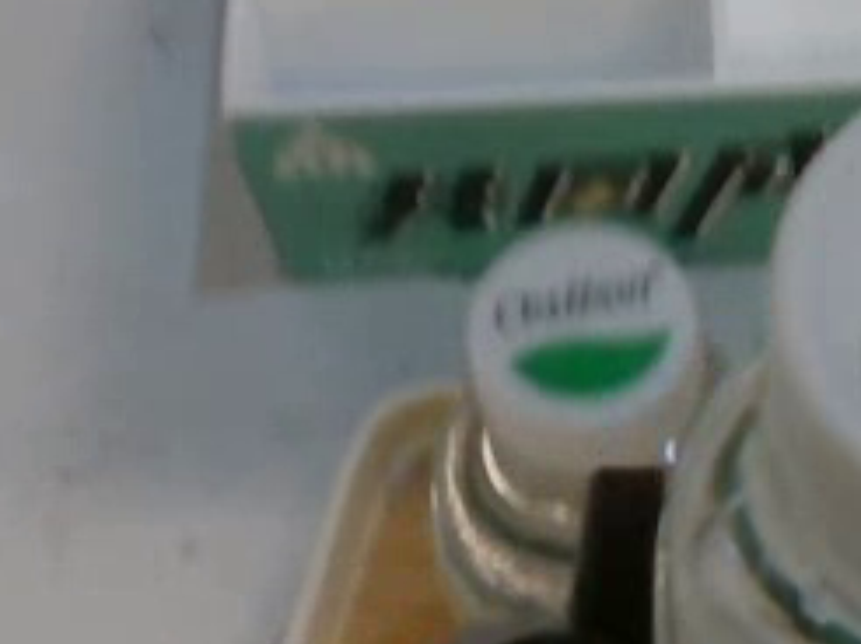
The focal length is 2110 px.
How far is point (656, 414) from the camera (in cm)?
28.0
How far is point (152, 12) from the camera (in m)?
0.552
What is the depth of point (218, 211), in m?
0.521
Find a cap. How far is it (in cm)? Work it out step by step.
Position in the image: (589, 362)
Edges: (473, 381), (697, 325)
Span in the image = √((697 - 473)² + (381 - 325)²) = 231 px
True span ≈ 3.1 cm
Distance from the camera = focal length · true span / span in the image = 2110 · 3.1 / 231 = 28.3 cm
